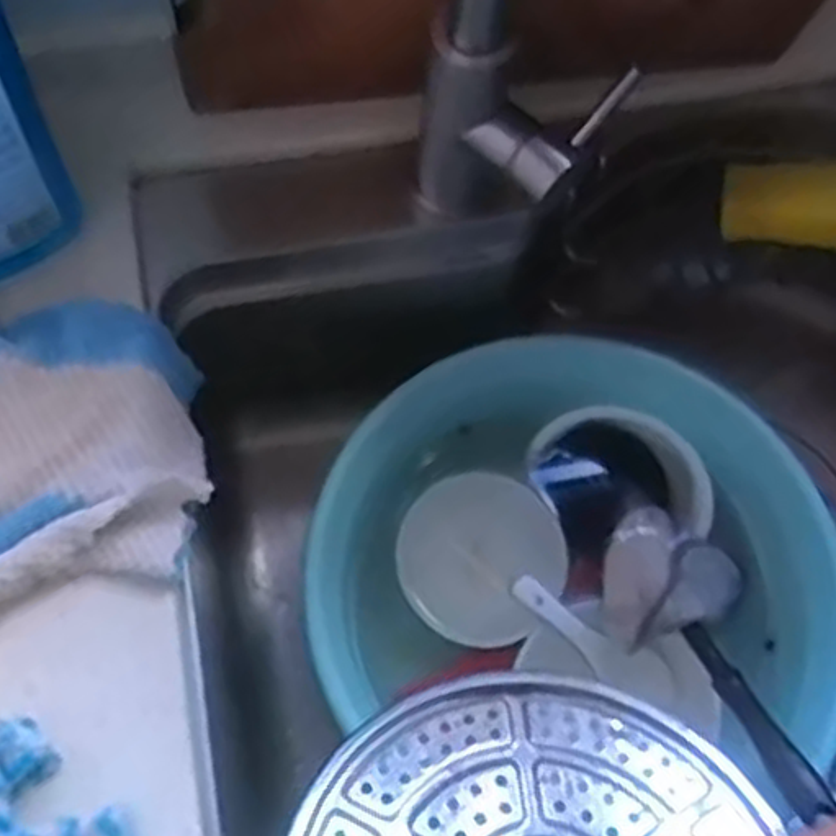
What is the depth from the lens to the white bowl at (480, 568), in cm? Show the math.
Edge pixels: (481, 470), (481, 649)
Actual span across the line of sight ≈ 11.9 cm
Span in pixels = 649 - 470 = 179 px
Focal length ≈ 1040 px
Distance = focal length · actual span / span in pixels = 1040 · 11.9 / 179 = 69.1 cm
